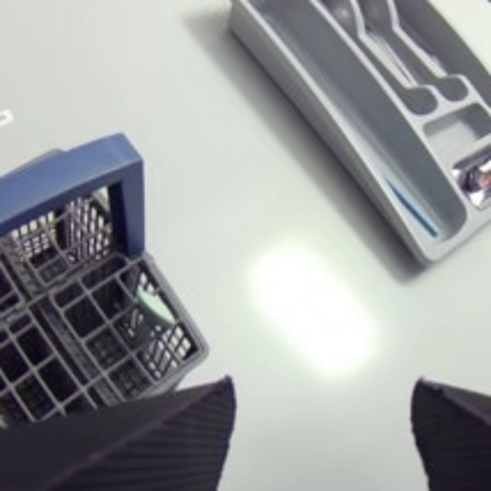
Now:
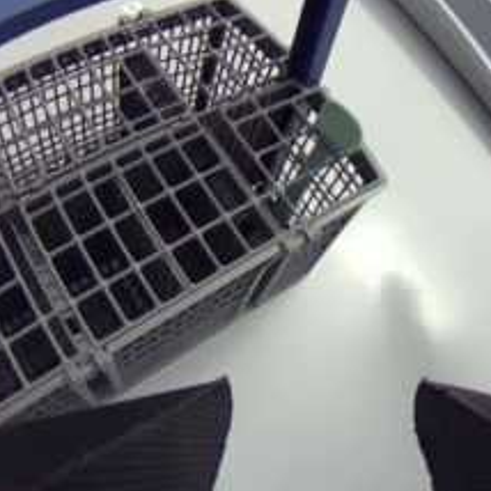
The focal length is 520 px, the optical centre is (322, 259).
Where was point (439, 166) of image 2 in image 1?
[305, 263]
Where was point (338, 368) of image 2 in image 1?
hidden
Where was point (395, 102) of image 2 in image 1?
[262, 197]
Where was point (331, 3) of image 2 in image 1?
[126, 204]
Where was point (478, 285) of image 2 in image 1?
[343, 384]
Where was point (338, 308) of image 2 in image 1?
hidden
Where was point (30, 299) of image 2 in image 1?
out of view
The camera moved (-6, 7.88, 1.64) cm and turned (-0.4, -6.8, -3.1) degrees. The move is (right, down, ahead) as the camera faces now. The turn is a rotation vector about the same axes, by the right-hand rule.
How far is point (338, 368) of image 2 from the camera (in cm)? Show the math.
In image 1: hidden, so can't triangulate
Depth by eye ≈ 32.9 cm
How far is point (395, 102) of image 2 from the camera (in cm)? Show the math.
In image 1: (262, 197)
Lens distortion: too large to triangulate
Depth by eye ≈ 44.0 cm
